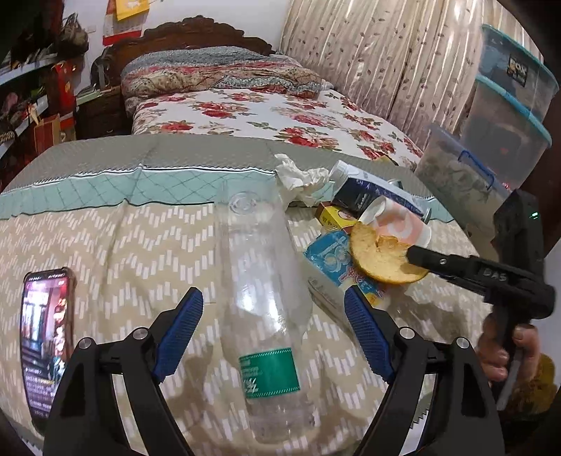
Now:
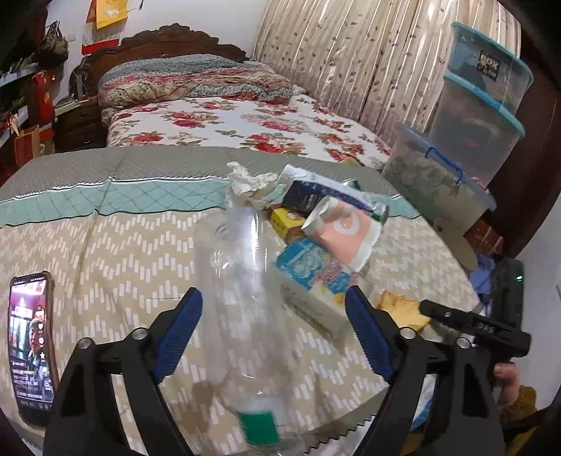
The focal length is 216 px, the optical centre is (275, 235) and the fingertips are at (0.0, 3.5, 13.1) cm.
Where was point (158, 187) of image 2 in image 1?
[196, 176]
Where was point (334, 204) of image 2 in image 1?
[390, 205]
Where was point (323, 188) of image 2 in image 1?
[376, 188]
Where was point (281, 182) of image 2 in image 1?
[331, 179]
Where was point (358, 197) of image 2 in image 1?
[409, 199]
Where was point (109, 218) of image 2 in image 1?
[141, 209]
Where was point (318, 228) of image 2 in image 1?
[374, 230]
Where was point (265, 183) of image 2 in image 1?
[317, 178]
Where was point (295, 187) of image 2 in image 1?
[349, 184]
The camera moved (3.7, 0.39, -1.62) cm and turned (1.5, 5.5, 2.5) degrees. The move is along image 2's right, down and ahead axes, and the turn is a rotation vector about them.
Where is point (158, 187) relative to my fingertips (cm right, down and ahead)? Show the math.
Match in image 1: (196, 176)
Lens distortion: too large to triangulate
Estimated depth ~ 29.1 cm
Right of the camera ~ -18.0 cm
Down from the camera ~ -7.5 cm
From the fingertips = (right, down, depth) - fingertips = (-18.0, -7.5, 29.1) - (0.0, 3.5, 13.1) = (-18.0, -11.0, 16.0) cm
If I closed now, would that point be between the fingertips? no
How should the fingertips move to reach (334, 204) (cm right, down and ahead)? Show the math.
Match in image 1: (390, 205)
Lens distortion: too large to triangulate
Estimated depth ~ 23.9 cm
Right of the camera ~ 6.8 cm
Down from the camera ~ -3.6 cm
From the fingertips = (right, down, depth) - fingertips = (6.8, -3.6, 23.9) - (0.0, 3.5, 13.1) = (6.8, -7.1, 10.8) cm
If I closed now, would that point be between the fingertips? no
